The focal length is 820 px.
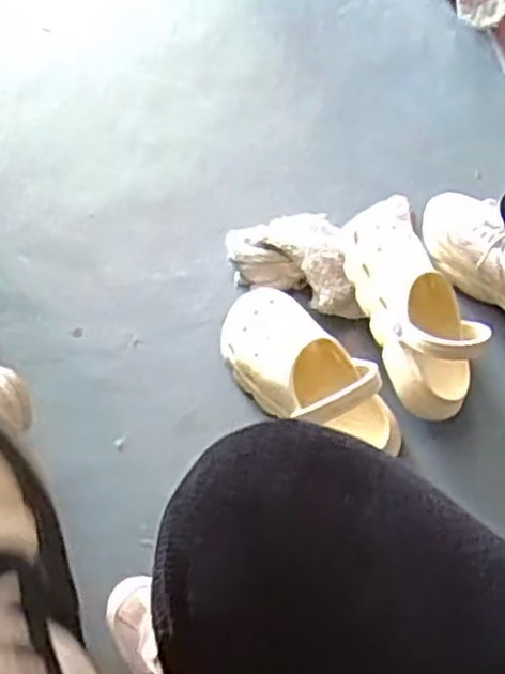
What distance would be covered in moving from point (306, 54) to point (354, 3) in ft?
0.357

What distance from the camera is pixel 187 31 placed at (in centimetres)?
115.4

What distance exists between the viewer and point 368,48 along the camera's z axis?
1.154 meters

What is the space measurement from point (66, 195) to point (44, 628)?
2.708 ft

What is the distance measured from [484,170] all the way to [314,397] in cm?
42.1

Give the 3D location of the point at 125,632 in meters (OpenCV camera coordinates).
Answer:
(-0.115, 0.271, 0.771)

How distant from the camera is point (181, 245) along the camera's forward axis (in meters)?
1.010

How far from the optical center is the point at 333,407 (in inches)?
31.58

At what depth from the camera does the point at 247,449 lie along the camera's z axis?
16.57 inches

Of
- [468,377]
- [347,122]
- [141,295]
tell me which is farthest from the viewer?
[347,122]

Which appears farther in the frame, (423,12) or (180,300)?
(423,12)

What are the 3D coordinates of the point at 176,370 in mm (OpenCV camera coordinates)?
(-85, 38, 941)

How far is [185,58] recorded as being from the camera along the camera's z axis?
44.96 inches

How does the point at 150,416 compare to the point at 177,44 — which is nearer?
the point at 150,416

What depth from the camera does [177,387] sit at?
36.68 inches

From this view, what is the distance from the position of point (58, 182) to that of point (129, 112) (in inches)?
5.27

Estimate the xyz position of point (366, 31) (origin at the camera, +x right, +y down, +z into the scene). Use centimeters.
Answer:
(16.3, -43.7, 115.9)

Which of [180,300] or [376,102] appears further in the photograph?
[376,102]

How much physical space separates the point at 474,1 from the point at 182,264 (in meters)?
0.589

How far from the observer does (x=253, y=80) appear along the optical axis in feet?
3.730

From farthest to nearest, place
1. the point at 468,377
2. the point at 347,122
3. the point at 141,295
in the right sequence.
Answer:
the point at 347,122
the point at 141,295
the point at 468,377

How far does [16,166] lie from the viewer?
110.5 centimetres

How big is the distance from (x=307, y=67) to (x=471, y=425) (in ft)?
1.885
